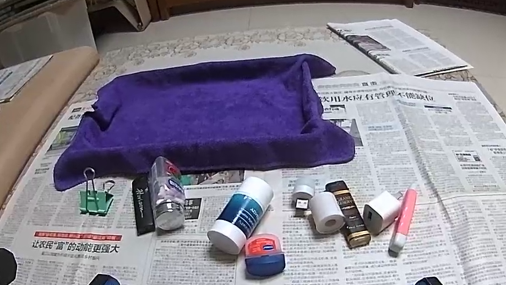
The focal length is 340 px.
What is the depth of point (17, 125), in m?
0.461
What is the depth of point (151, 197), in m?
0.350
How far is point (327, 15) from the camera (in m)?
1.863
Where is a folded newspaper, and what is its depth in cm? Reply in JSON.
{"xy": [397, 47], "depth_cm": 60.4}
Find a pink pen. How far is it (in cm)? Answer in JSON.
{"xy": [403, 221], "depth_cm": 31.1}
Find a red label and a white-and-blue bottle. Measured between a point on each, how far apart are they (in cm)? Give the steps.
Red label: at (265, 256), depth ≈ 29.3 cm
White-and-blue bottle: at (240, 218), depth ≈ 30.9 cm
Gap across the image ≈ 3.9 cm
Depth gap = 30.9 - 29.3 = 1.6 cm
Total distance = √(gap across the image² + depth gap²) = √(3.9² + 1.6²) = 4.2 cm
